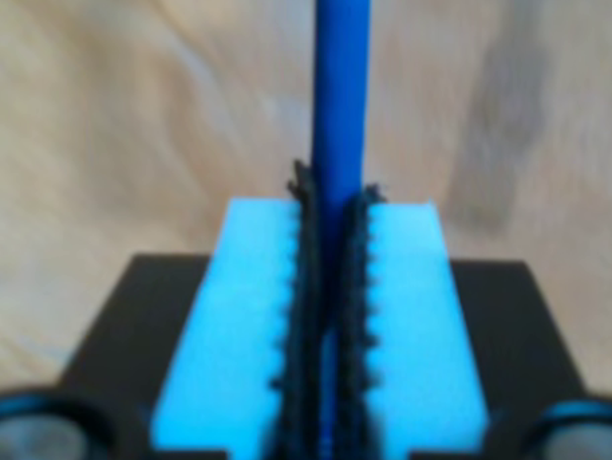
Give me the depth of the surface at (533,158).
15.2 cm
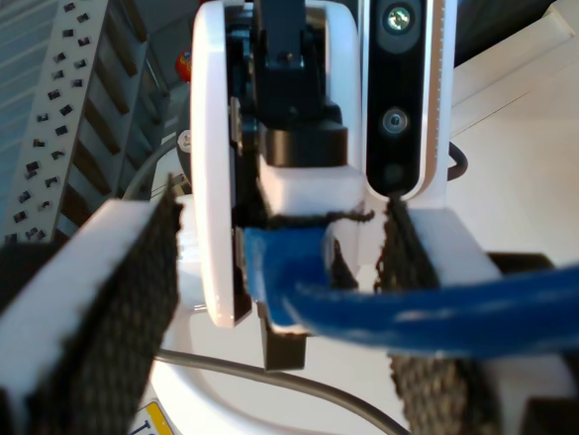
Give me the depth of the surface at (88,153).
369.0 cm
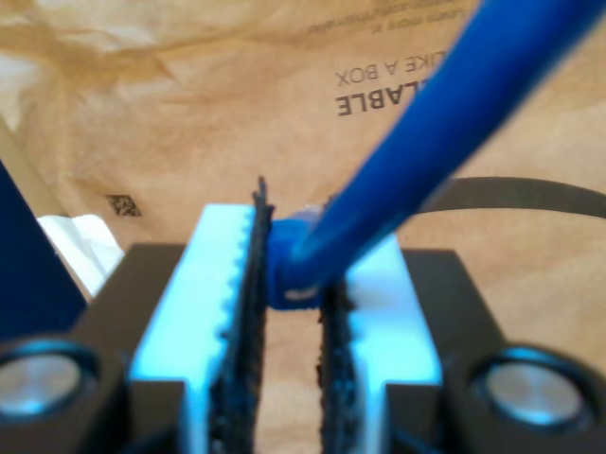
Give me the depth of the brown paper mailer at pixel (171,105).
32.5 cm
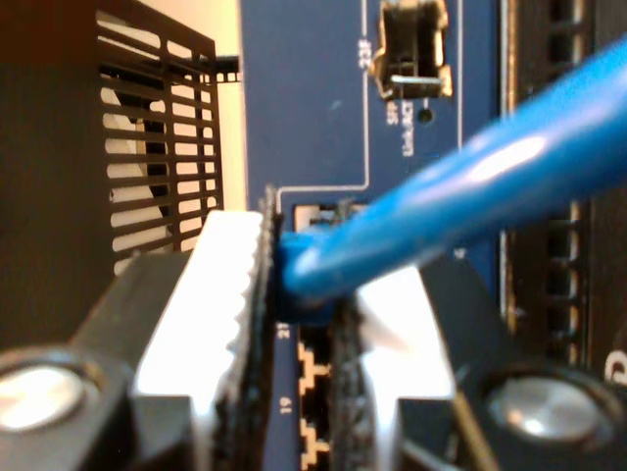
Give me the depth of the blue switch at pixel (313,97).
10.0 cm
